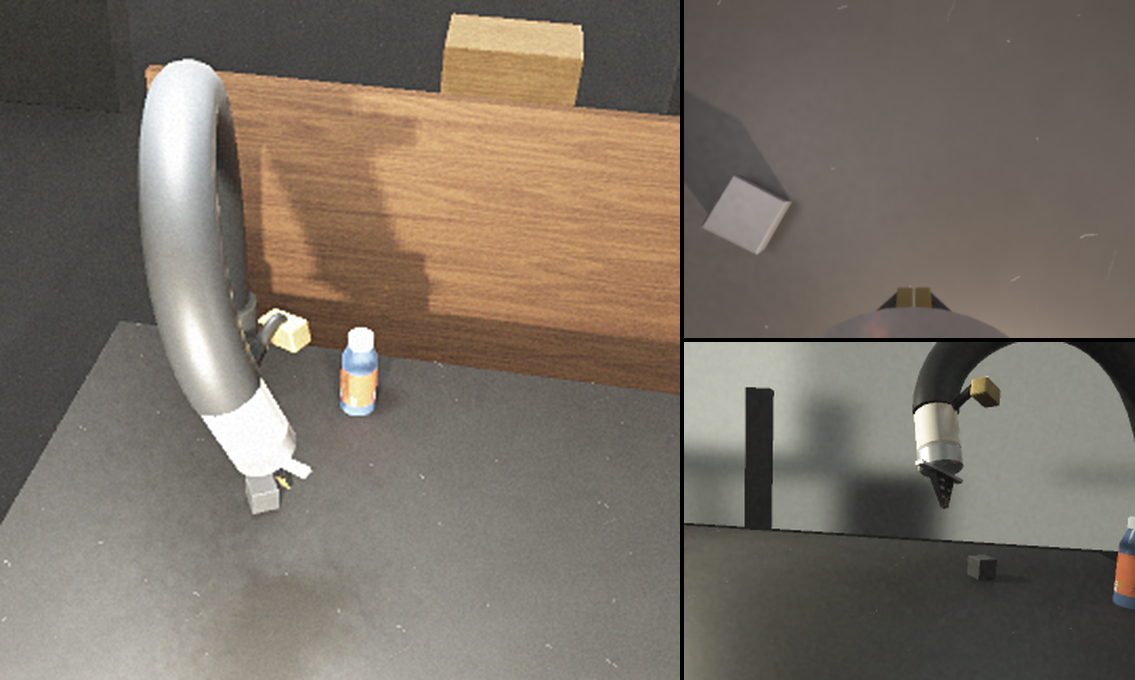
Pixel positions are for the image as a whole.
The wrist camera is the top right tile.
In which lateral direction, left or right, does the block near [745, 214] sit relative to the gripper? left
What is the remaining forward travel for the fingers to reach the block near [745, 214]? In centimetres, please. 6.4
